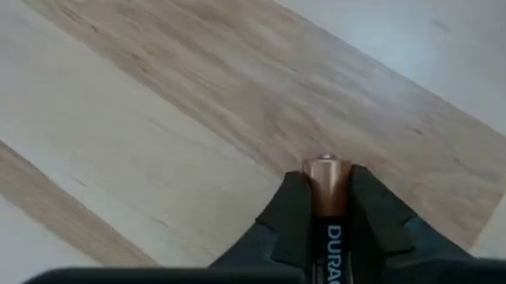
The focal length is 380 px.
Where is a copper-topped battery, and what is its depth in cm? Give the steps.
Position in the image: (326, 171)
Edges: (326, 154), (326, 215)
Span in pixels = 215 - 154 = 61 px
Physical span ≈ 1.5 cm
Distance = focal length × physical span / span in pixels = 380 × 1.5 / 61 = 9.3 cm
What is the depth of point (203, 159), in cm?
10.0
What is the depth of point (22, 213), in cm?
10.5
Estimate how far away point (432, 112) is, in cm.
9.5
